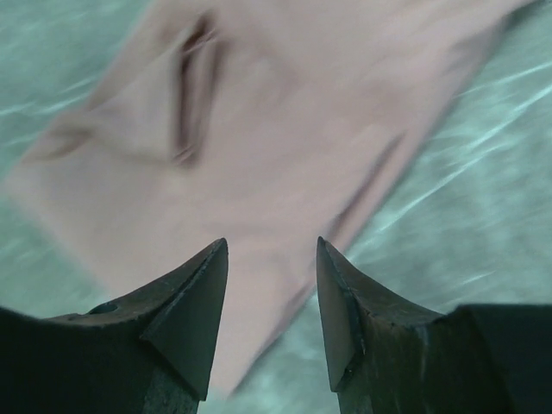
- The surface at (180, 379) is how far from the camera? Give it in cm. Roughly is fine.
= 8
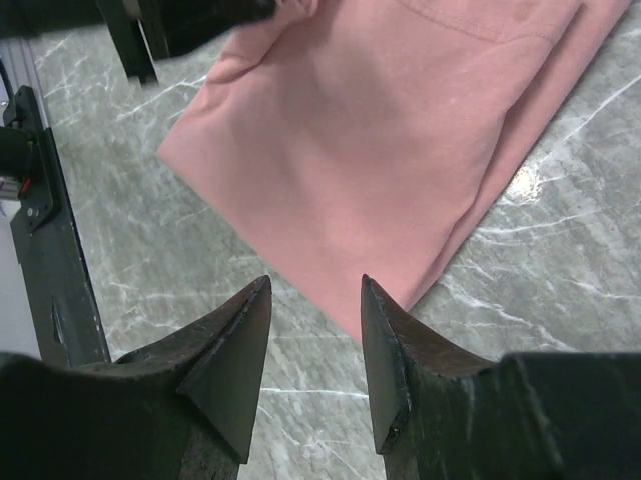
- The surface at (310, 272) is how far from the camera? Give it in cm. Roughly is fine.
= 29
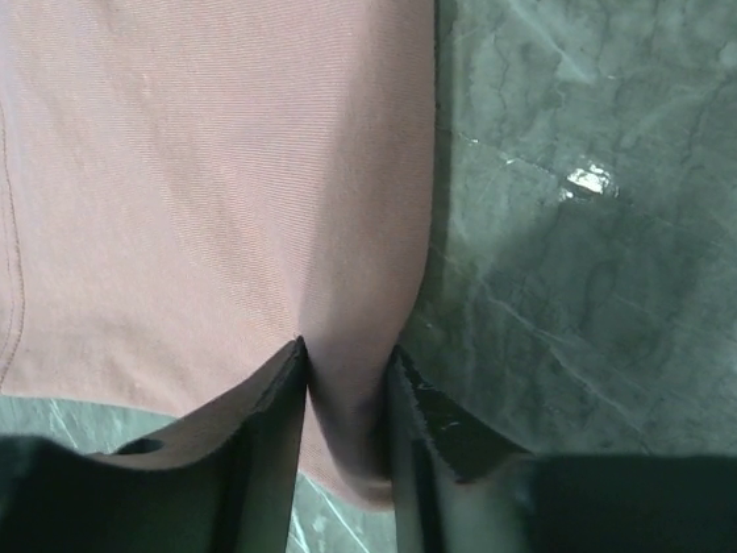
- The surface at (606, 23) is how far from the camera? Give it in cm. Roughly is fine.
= 11
